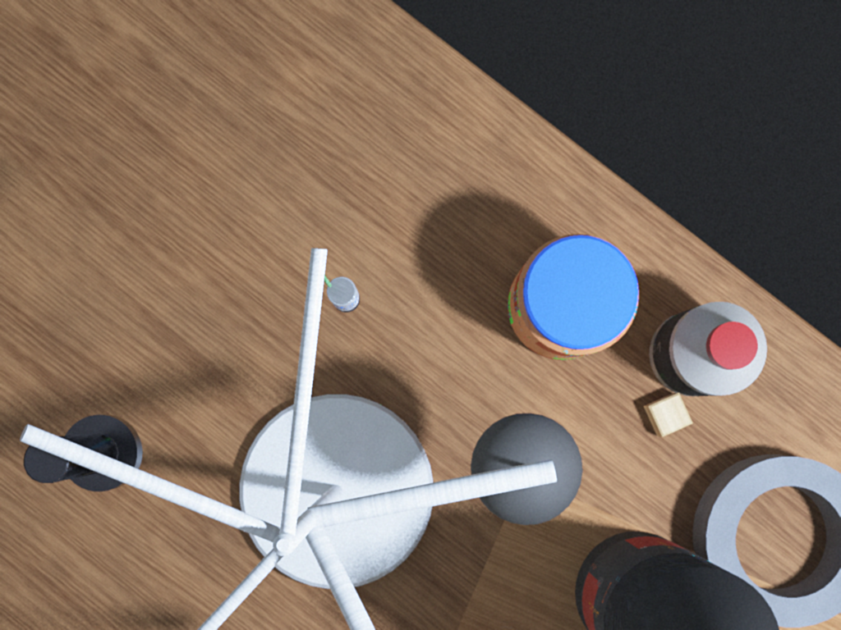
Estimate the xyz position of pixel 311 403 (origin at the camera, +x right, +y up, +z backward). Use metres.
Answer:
(-0.077, -0.063, -1.004)

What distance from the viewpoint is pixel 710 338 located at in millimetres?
889

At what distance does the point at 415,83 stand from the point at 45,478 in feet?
1.707

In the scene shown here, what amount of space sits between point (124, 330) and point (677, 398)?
1.307ft

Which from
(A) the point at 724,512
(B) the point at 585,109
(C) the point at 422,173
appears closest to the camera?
(A) the point at 724,512

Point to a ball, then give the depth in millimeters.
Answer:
(525,448), 816 millimeters

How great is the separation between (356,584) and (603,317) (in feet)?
0.877

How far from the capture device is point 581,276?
2.952 ft

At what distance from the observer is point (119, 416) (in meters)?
1.017

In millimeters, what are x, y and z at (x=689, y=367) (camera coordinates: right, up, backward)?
(174, -34, -918)

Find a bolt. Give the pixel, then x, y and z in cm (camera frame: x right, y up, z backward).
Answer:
(100, 440), at (-15.2, -6.0, -67.5)

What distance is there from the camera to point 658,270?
1025 mm

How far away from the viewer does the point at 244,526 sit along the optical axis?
24.30 inches

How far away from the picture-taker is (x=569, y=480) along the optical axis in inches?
32.38

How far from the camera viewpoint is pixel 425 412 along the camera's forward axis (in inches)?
40.08

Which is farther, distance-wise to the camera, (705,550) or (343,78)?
(343,78)

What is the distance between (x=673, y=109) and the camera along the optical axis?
1.714 metres

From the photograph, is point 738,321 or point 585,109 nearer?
point 738,321

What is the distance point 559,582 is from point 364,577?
5.50 inches
